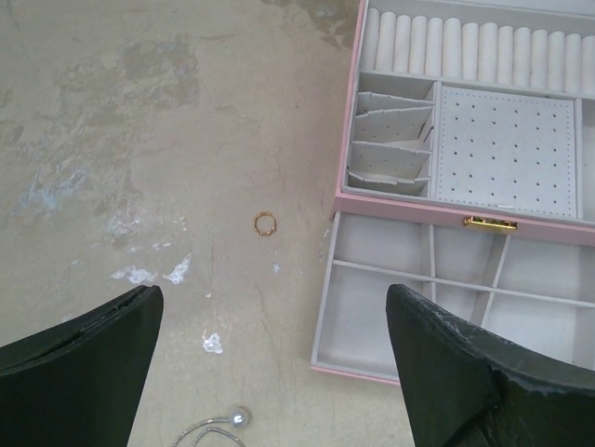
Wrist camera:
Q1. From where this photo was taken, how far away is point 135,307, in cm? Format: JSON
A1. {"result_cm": 12.1}

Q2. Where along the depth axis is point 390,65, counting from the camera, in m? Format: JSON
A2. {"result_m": 0.321}

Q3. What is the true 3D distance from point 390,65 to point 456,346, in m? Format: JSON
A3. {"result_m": 0.282}

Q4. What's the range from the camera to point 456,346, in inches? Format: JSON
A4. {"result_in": 3.5}

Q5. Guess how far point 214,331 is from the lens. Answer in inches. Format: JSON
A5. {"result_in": 13.5}

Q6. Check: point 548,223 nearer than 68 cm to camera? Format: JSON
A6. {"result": true}

